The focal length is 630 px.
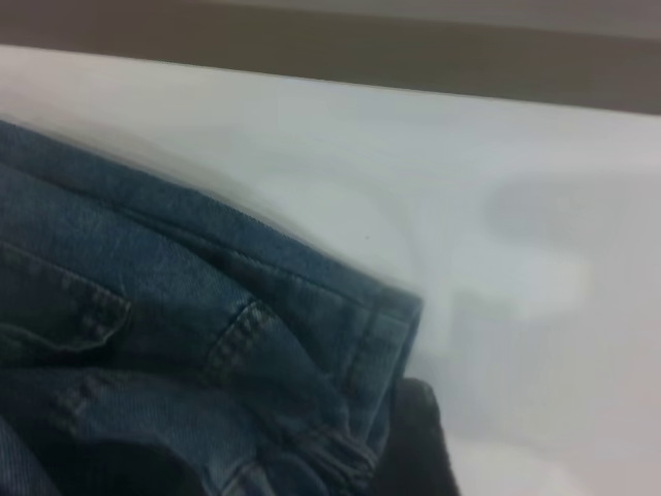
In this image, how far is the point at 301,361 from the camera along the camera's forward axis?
313 mm

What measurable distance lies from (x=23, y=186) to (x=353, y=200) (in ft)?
0.60

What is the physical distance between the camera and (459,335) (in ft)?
1.02

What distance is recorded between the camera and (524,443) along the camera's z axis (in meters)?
0.30

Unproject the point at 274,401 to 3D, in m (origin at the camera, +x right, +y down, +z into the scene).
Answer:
(-0.025, 0.073, 0.308)

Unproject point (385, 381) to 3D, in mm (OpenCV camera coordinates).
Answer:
(30, 63, 309)

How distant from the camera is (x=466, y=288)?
0.31 m

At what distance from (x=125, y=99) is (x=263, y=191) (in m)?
0.10

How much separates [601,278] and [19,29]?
1.142 feet

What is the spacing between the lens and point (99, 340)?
0.33 metres

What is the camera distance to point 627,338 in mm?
296

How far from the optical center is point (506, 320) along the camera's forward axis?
307 mm

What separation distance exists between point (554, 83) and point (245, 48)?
163 mm

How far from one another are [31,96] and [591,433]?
1.132 feet

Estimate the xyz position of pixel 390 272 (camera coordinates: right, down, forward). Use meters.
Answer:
(0.033, 0.010, 0.318)

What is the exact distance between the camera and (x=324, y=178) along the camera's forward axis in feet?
1.08

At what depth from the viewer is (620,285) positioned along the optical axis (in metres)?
0.30

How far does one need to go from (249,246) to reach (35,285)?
0.376ft
